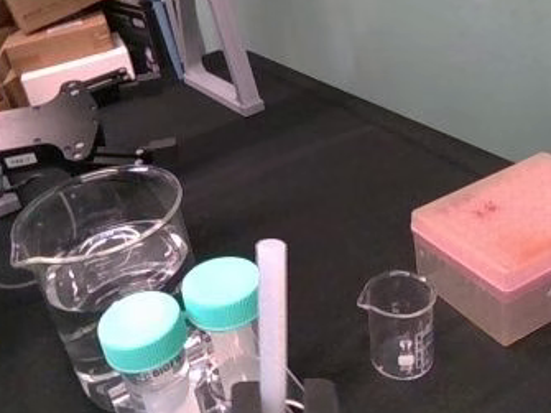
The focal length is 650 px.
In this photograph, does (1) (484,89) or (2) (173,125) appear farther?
(1) (484,89)

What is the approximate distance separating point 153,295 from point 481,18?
29.87 inches

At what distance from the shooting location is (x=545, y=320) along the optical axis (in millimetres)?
388

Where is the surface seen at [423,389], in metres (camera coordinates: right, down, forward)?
(0.081, 0.100, 0.367)

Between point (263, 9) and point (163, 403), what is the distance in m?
1.264

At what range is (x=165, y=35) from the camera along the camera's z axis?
2.131 feet

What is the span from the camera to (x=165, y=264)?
0.343 metres

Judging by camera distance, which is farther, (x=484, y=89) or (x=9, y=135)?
(x=484, y=89)

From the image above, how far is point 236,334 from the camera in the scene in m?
0.273

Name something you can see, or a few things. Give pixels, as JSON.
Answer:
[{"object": "stirring rod", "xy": [272, 341]}]

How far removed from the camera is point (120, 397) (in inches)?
11.32

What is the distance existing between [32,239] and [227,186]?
0.260m

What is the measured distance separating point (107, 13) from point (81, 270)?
1.802 metres

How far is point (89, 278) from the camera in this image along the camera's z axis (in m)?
0.325

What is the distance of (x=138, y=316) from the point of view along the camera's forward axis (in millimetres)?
261

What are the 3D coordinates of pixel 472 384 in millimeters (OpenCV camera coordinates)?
(107, 97, 364)

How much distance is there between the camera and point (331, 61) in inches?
49.58

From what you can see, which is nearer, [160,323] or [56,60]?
[160,323]
